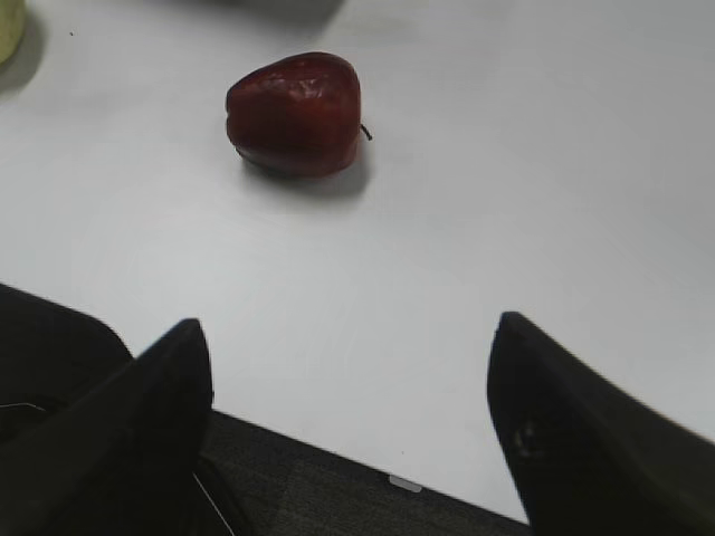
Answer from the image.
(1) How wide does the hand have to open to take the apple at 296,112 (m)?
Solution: 0.073 metres
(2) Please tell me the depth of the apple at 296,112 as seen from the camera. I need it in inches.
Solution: 10.9 inches
